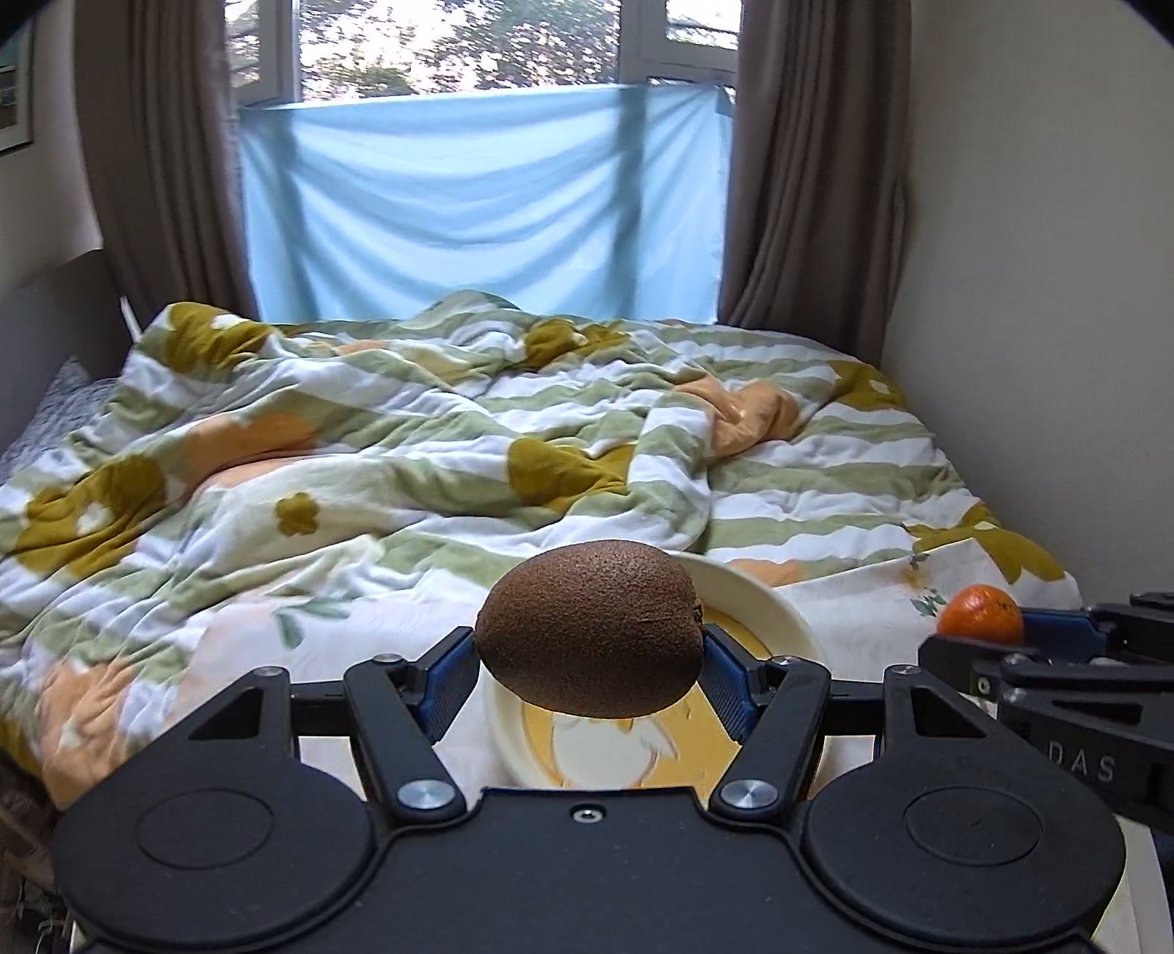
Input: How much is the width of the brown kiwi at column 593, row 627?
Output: 5.4 cm
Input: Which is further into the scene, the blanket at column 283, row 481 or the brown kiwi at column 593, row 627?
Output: the blanket
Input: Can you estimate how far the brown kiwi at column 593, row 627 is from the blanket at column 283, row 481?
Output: 68.8 cm
